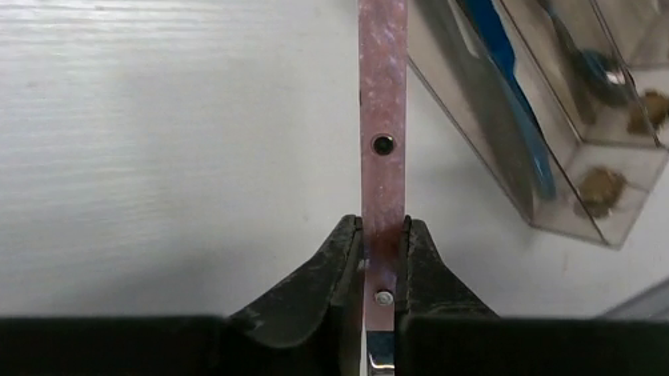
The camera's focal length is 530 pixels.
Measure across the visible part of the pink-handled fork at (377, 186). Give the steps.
Physical span ≈ 1.1 cm
Endpoints: (361, 186), (403, 187)
Span in pixels = √((403 − 361)² + (187 − 186)²) = 42 px
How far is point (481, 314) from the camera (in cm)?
8.0
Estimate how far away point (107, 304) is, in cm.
20.6
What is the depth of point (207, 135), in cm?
22.4
